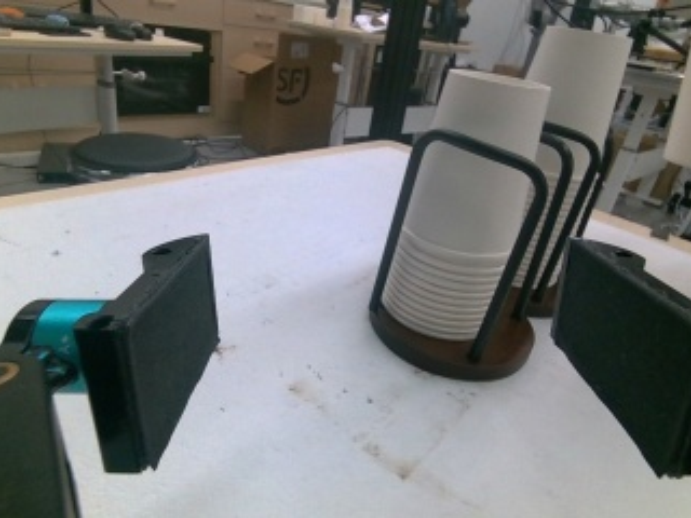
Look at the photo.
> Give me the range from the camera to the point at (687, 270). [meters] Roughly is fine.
0.48
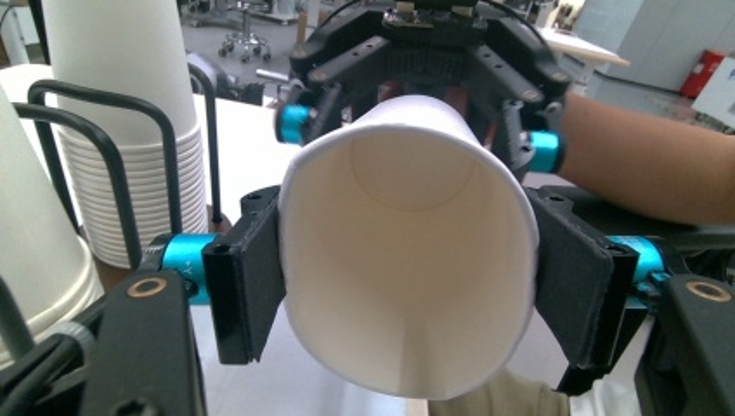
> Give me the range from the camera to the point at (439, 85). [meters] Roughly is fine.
0.19
